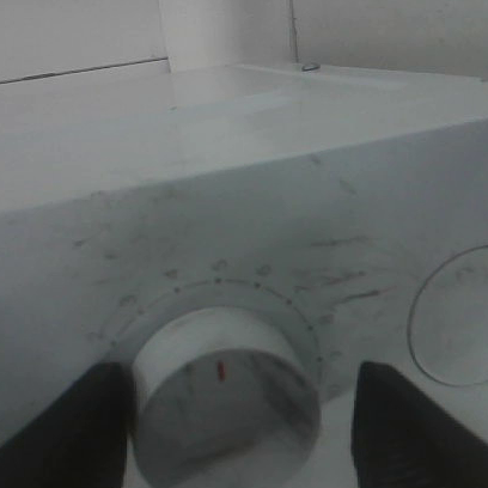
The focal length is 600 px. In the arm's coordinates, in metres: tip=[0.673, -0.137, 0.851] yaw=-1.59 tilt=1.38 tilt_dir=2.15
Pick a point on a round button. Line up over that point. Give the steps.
Round button: at (476, 312)
Going straight down, the gripper lands at: (235, 408)
Error right in the image ≈ -0.010 m, ignoring height (the point only appears right of the landing spot because of the viewpoint)
Error up in the image ≈ -0.002 m
Image right, in the arm's axes = (cos(yaw), sin(yaw)) = (cos(-1.59), sin(-1.59)) = (-0.019, -1.000)
Image up, in the arm's axes = (-sin(yaw), cos(yaw)) = (1.000, -0.019)
Move = error right × image right + error up × image up = -0.010 × (-0.019, -1.000) + (-0.002) × (1.000, -0.019) = (-0.002, 0.010) m
Target = tip + move = (0.673, -0.137) + (-0.002, 0.010) = (0.671, -0.127) m
Length of the move = √((-0.002)² + 0.010²) = 0.010 m
Lined up before the move (within 0.02 m)? 0.010 < 0.02, so yes
